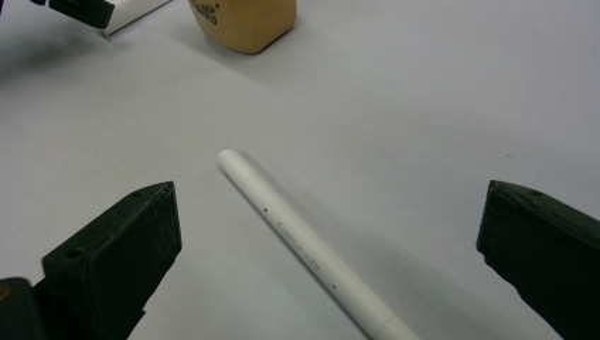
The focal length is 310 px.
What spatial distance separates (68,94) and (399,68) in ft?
0.832

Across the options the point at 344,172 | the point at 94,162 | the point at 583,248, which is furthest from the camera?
the point at 94,162

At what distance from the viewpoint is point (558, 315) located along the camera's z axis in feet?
0.224

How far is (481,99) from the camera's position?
0.587ft

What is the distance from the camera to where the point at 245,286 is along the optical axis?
0.139m

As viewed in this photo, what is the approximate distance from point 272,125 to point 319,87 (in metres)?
0.043

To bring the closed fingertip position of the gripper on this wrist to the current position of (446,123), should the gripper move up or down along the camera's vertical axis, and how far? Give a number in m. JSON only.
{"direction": "up", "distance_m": 0.035}

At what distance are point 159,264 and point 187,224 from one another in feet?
0.284

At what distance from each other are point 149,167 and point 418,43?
7.78 inches

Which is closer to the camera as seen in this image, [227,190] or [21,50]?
[227,190]

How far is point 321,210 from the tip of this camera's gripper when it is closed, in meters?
0.044

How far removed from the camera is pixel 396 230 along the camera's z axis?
14.3 cm

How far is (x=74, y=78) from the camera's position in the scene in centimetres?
25.4

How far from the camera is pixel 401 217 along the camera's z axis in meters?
0.146

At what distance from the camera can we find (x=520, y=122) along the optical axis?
0.166 m

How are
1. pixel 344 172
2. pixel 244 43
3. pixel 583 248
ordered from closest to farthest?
pixel 583 248 < pixel 344 172 < pixel 244 43

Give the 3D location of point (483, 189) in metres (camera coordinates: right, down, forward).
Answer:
(0.090, 0.009, 0.148)

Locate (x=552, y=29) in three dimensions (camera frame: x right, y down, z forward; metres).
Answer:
(0.169, -0.094, 0.203)

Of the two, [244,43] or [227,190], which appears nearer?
[227,190]

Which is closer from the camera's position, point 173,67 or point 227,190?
point 227,190

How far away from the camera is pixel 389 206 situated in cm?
15.1

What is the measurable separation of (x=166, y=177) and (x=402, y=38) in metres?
0.186

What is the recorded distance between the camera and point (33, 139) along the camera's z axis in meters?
0.218

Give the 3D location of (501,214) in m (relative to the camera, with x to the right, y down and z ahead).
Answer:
(0.053, 0.011, 0.080)

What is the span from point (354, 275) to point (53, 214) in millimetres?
175

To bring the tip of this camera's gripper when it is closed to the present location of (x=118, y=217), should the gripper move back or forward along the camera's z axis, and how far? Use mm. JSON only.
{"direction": "back", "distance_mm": 43}

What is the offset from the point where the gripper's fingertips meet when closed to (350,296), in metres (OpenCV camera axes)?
(0.012, 0.042, 0.010)
